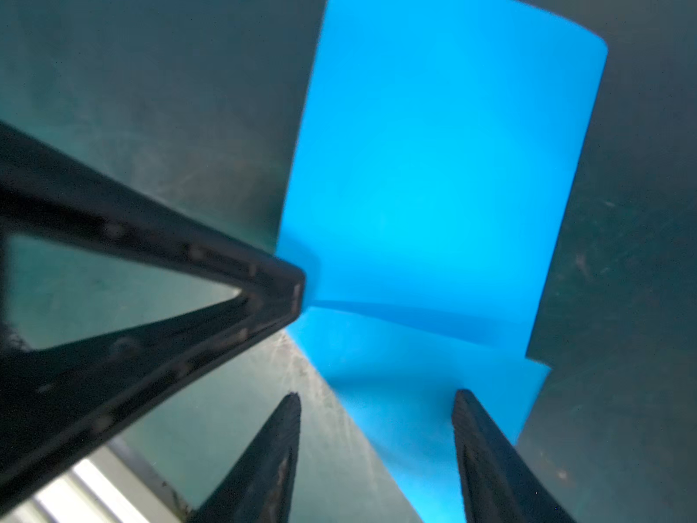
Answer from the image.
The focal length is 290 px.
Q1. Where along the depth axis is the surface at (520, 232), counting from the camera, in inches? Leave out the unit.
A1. 4.3

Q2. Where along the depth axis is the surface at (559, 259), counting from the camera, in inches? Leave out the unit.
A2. 4.3

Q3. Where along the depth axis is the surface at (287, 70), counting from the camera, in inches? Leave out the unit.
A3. 5.0

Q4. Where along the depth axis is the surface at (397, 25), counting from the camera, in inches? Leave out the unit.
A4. 4.3

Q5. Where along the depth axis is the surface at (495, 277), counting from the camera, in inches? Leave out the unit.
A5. 4.5

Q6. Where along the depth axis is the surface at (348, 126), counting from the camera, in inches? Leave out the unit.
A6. 4.7

